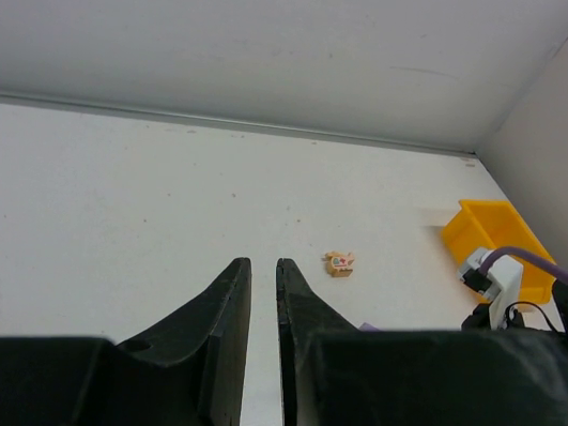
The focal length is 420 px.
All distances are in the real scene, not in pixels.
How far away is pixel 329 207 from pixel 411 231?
0.145 m

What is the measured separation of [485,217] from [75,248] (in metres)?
0.642

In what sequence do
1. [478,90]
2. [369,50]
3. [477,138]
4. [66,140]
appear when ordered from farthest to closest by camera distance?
[477,138] → [478,90] → [369,50] → [66,140]

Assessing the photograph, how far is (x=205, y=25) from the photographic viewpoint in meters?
0.654

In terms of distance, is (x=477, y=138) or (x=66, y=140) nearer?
(x=66, y=140)

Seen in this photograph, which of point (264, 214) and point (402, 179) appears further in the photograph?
point (402, 179)

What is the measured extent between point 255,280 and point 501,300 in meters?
0.283

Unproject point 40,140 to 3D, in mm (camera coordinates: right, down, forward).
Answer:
(-341, -101, 577)

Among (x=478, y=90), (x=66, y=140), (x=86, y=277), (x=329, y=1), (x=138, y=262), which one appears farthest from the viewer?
(x=478, y=90)

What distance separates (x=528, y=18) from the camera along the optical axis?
0.778 meters

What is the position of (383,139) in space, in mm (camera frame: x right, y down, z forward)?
(217, -160, 918)

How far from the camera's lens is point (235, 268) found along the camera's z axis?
13.2 cm

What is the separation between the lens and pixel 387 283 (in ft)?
1.978

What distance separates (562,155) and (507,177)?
131mm

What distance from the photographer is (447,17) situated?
2.427 feet

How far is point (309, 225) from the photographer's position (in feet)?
2.074

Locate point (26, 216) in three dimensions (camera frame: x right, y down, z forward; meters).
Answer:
(-0.309, 0.005, 0.493)

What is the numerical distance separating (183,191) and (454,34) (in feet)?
1.866

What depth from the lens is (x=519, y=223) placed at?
0.720 metres

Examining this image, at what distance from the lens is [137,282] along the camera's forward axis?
0.483m

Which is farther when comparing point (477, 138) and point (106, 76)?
point (477, 138)

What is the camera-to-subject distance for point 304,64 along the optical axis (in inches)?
29.31

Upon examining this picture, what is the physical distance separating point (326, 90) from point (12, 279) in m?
0.598
